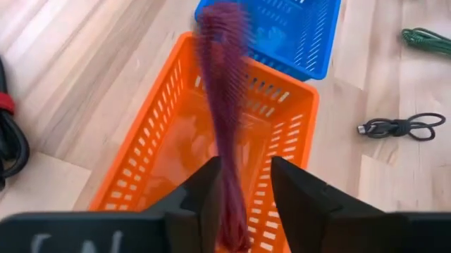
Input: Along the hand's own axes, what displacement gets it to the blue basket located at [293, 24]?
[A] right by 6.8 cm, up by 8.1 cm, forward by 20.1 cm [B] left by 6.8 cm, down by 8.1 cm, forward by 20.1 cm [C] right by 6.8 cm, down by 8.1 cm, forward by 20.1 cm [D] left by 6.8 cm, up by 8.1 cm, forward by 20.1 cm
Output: A
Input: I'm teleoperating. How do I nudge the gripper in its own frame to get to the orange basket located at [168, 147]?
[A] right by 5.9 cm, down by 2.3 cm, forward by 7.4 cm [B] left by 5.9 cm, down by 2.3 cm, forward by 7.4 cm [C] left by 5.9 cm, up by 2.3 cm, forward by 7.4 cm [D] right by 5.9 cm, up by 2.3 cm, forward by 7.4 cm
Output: B
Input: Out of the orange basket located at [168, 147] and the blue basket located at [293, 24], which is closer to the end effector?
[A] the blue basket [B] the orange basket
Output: B
